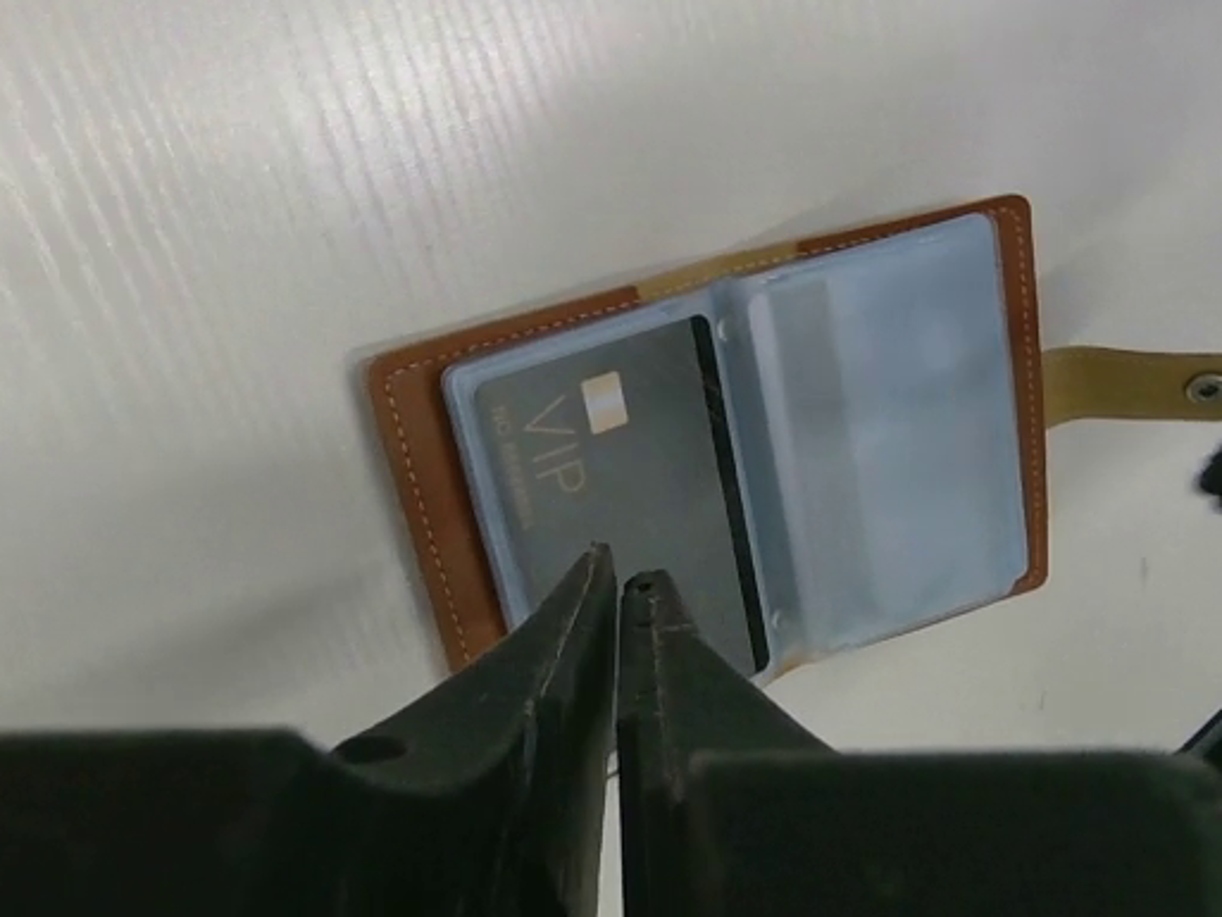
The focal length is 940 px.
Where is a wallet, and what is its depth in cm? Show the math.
Position in the image: (796, 425)
Edges: (774, 243), (887, 637)
Size in the image = √((887 - 774)² + (637 - 243)²) = 410 px
Actual size ≈ 10.1 cm
Distance from the camera = focal length × actual size / size in the image = 940 × 10.1 / 410 = 23.2 cm
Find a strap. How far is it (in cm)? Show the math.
Position in the image: (1087, 379)
Edges: (1151, 352), (1153, 417)
Size in the image = √((1153 - 1151)² + (417 - 352)²) = 65 px
Actual size ≈ 1.7 cm
Distance from the camera = focal length × actual size / size in the image = 940 × 1.7 / 65 = 24.6 cm
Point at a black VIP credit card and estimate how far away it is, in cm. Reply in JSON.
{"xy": [606, 439], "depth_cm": 18.9}
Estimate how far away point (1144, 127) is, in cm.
27.9
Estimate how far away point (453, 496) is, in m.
0.178
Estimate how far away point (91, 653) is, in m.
0.154
